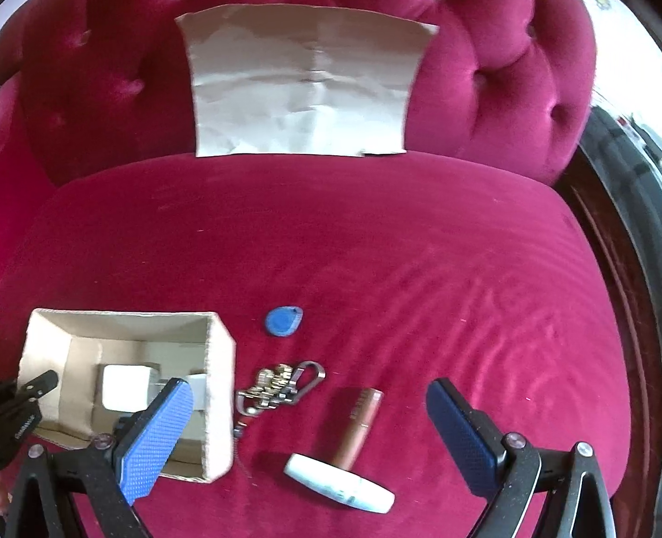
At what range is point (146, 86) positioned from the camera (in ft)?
0.992

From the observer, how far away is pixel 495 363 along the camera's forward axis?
0.246 m

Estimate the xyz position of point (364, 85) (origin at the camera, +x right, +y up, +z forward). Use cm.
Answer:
(5.1, 25.8, 33.8)

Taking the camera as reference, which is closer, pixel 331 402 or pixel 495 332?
pixel 331 402

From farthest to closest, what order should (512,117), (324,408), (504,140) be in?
(504,140) → (512,117) → (324,408)

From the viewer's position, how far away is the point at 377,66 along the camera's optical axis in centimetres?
30.9

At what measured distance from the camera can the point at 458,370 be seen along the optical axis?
0.241 m

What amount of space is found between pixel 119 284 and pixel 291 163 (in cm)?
26.5

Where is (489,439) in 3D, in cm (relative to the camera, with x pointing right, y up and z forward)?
(4.9, -4.9, 6.4)

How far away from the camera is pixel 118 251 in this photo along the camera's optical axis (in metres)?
0.278

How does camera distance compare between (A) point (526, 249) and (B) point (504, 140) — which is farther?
(B) point (504, 140)

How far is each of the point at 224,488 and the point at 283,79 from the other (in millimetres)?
466

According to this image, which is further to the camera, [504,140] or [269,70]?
[504,140]

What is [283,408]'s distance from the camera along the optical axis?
0.701 ft

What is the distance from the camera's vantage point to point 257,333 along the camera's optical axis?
0.245 metres

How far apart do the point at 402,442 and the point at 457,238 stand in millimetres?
233

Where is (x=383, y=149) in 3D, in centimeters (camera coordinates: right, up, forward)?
(7.7, 17.4, 38.6)

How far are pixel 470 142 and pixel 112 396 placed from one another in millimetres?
581

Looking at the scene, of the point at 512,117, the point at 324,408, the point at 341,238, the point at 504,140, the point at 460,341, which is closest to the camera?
the point at 324,408

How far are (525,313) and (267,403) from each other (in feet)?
0.972

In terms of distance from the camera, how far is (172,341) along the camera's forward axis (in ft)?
0.736

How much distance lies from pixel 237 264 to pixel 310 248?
0.250 ft

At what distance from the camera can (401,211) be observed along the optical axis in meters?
0.332
